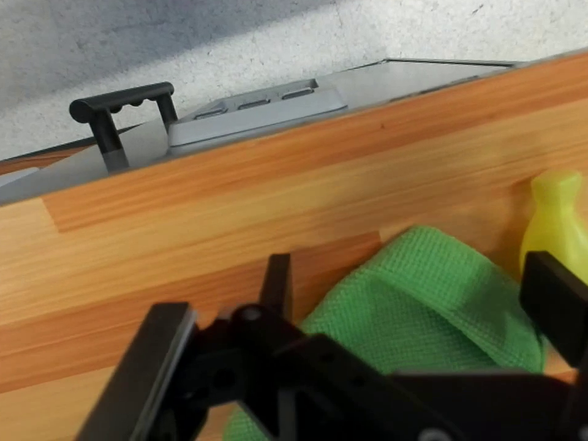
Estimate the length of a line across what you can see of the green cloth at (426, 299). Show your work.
Physical size ≈ 6.9 cm
Edges: (322, 301), (518, 298)
Apparent size = √((518 - 322)² + (301 - 298)²) = 196 px
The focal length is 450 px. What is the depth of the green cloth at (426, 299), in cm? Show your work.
Distance = focal length · physical size / apparent size = 450 · 6.9 / 196 = 15.8 cm
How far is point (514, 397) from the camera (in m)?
0.086
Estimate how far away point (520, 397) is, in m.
0.086
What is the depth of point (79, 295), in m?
0.175
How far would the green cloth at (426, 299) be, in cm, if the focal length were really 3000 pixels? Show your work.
Distance = focal length · physical size / apparent size = 3000 · 6.9 / 196 = 105.6 cm
